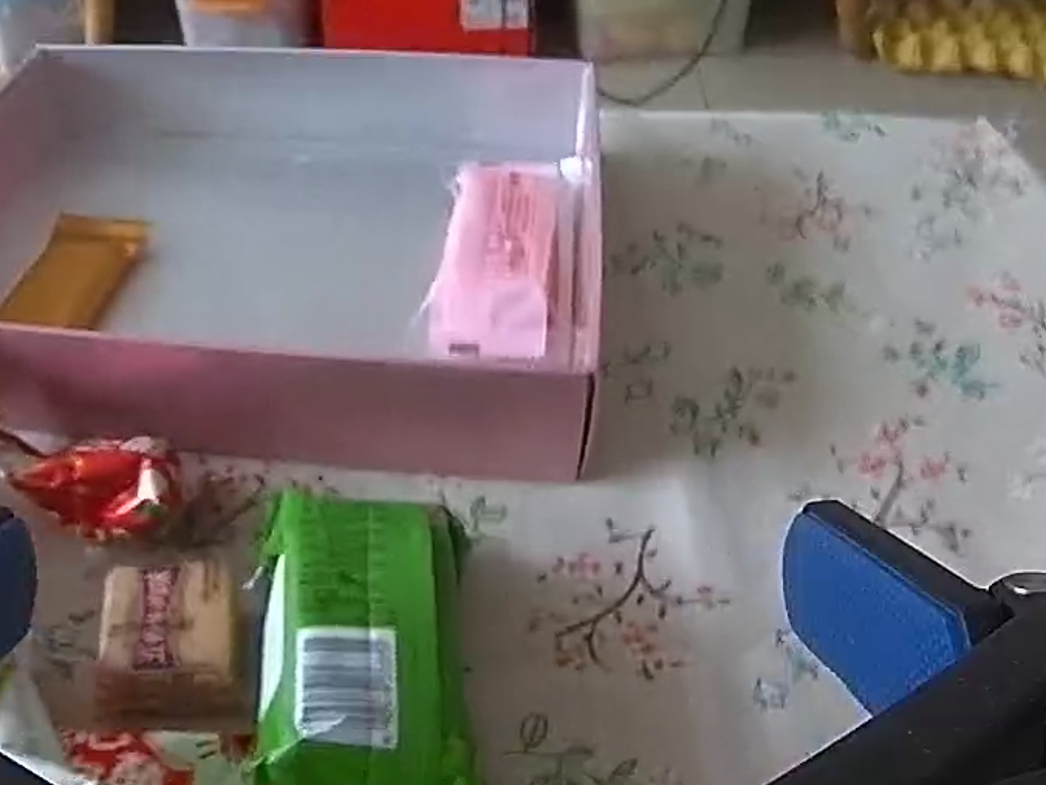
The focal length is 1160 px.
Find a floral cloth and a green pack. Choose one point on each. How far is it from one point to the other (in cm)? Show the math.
Floral cloth: at (878, 316), depth ≈ 39.5 cm
Green pack: at (362, 728), depth ≈ 22.6 cm
Difference in the image plane ≈ 19.3 cm
Depth difference = 39.5 - 22.6 = 16.9 cm
Straight-line distance = √(difference in the image plane² + depth difference²) = √(19.3² + 16.9²) = 25.7 cm
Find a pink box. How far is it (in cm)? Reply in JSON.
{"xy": [294, 183], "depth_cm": 48.0}
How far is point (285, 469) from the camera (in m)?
0.35
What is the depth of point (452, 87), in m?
0.48
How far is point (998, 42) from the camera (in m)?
1.20
